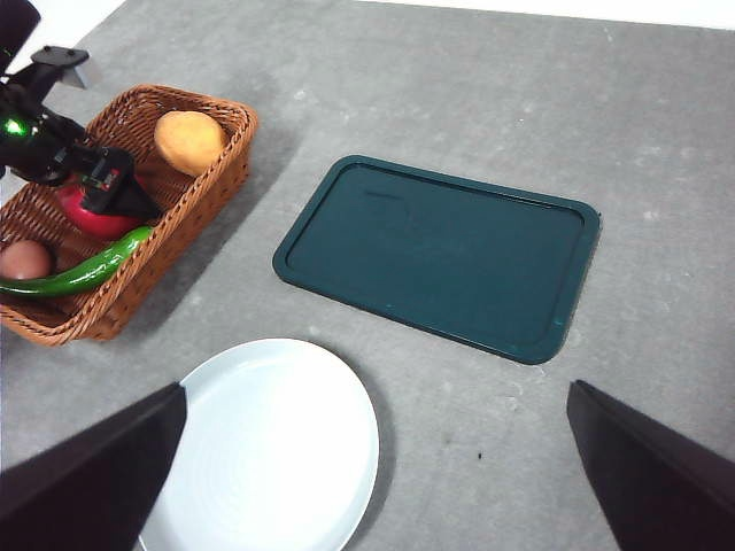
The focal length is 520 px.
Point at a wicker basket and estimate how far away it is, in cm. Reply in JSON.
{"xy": [95, 315], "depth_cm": 41.6}
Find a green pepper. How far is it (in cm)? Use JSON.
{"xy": [95, 270], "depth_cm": 47.6}
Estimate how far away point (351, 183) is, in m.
0.528
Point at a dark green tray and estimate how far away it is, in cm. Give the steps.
Pixel: (473, 263)
Edges: (308, 203), (579, 291)
Apparent span = √((579 - 308)² + (291 - 203)²) = 285 px
True span ≈ 26.5 cm
Distance from the camera = focal length × true span / apparent span = 520 × 26.5 / 285 = 48.4 cm
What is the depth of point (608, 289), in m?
0.418
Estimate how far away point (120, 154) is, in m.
0.464
